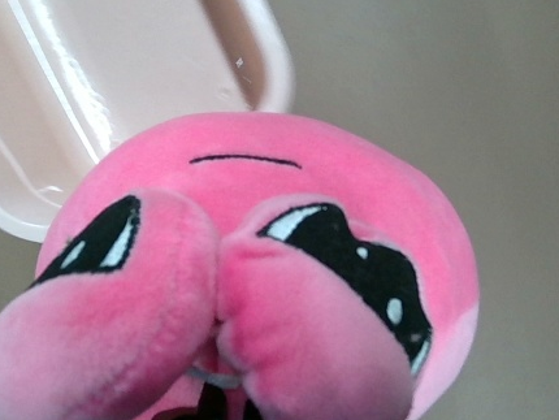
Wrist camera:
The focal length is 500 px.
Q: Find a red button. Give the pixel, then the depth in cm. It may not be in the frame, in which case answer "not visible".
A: not visible
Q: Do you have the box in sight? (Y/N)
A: Y
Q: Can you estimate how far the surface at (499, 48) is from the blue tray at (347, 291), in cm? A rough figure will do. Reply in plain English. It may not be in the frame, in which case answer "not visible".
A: not visible
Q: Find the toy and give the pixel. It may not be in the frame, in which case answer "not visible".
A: (289, 207)
